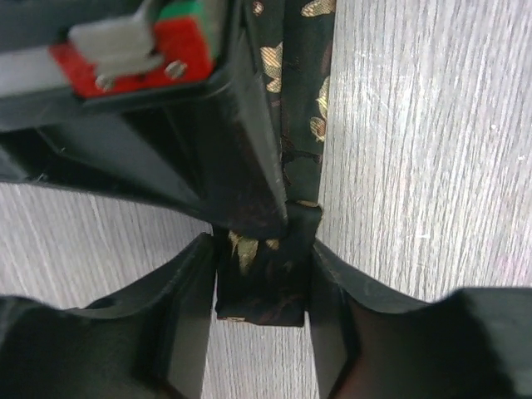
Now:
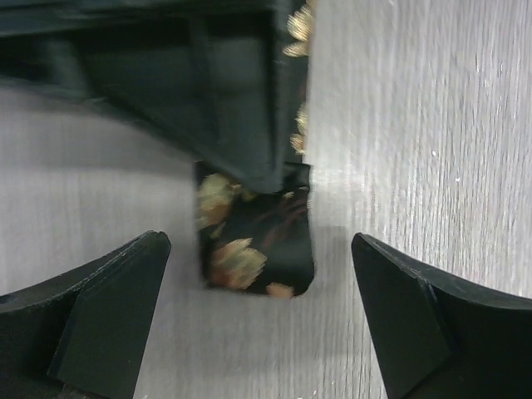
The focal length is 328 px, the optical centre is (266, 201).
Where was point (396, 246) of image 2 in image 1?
[432, 232]
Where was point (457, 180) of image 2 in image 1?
[520, 159]
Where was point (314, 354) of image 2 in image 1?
hidden
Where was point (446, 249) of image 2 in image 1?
[492, 235]
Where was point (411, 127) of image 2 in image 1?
[466, 94]
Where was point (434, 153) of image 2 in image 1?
[493, 127]
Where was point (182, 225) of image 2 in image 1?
hidden
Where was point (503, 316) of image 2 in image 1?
on the gripper
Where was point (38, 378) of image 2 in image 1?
on the gripper
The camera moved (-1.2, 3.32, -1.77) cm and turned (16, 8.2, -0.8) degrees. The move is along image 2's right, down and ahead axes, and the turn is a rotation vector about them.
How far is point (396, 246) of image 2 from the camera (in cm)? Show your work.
Same point in image 1: (432, 232)
Lens distortion: small
Corrected for the turn = (432, 232) rotated by (-16, -8.2, 0.8) degrees = (384, 327)
Disparity in y = 327 − 246 = 81 px
Pixels from centre = 327 − 201 = 126 px
Depth = (focal length × move down − pixels from centre × move ahead) / disparity = (328 × 3.32 − 126 × (-1.77)) / 81 = (1088.96 − (-223.02)) / 81 = 1311.98 / 81 = 16.2 cm
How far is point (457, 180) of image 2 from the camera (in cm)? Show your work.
Same point in image 1: (520, 159)
Lens distortion: small
Corrected for the turn = (520, 159) rotated by (-16, -8.2, 0.8) degrees = (453, 254)
Disparity in y = 254 − 180 = 74 px
Pixels from centre = 254 − 201 = 53 px
Depth = (focal length × move down − pixels from centre × move ahead) / disparity = (328 × 3.32 − 53 × (-1.77)) / 74 = (1088.96 − (-93.81)) / 74 = 1182.77 / 74 = 16.0 cm
